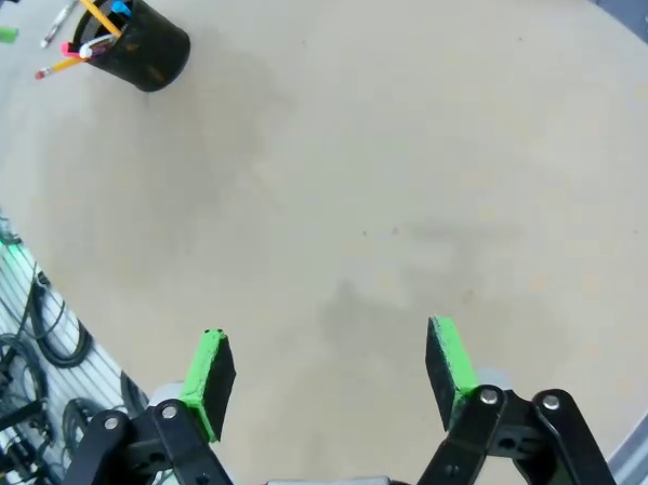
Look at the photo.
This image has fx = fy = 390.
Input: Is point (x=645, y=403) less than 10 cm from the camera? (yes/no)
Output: No.
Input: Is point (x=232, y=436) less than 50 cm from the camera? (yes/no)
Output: Yes.
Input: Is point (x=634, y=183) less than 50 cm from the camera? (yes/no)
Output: Yes.
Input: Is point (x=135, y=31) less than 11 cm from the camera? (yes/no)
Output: No.
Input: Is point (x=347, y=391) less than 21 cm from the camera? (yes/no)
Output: No.
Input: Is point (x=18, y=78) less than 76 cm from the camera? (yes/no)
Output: Yes.
